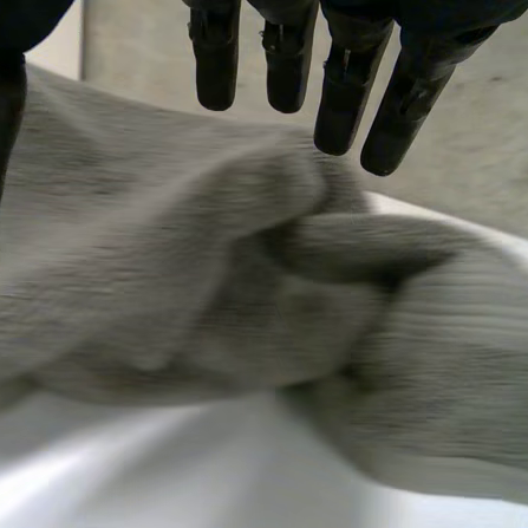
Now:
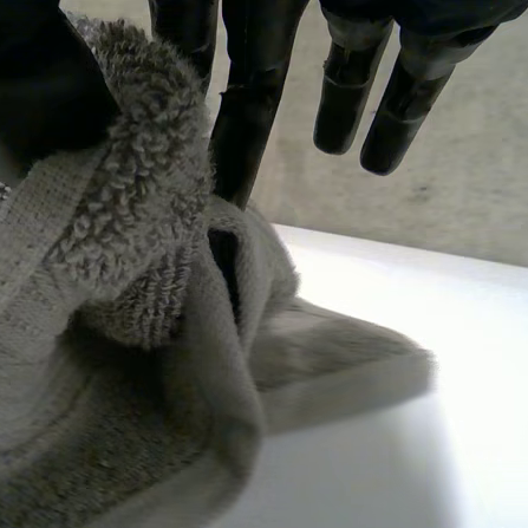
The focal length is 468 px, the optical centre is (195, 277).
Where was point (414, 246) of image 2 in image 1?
[510, 232]
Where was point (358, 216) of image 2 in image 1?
[454, 193]
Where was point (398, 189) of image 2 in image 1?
[505, 169]
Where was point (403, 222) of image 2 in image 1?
[503, 205]
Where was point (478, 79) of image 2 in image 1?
out of view
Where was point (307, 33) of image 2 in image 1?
out of view
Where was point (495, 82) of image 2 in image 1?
out of view
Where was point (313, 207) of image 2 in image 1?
[406, 176]
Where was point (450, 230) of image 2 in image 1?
out of view
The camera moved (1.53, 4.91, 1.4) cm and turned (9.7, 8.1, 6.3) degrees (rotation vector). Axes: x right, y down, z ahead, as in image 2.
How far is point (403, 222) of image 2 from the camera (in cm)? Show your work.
Same point in image 1: (503, 205)
Lens distortion: small
With the camera's turn undone = (503, 205) rotated by (-9.7, -8.1, -6.3) degrees = (407, 260)
Parallax in y = 260 − 222 = 38 px
Pixels from centre = 260 − 277 = -17 px
Depth = (focal length × move down − pixels from centre × move ahead) ÷ parallax = (468 × 4.91 − (-17) × 1.4) ÷ 38 = (2297.88 − (-23.8)) ÷ 38 = 2321.68 ÷ 38 = 61.1 cm
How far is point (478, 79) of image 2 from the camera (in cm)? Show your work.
Same point in image 1: out of view, so can't triangulate
Estimated depth ≈ 54.9 cm
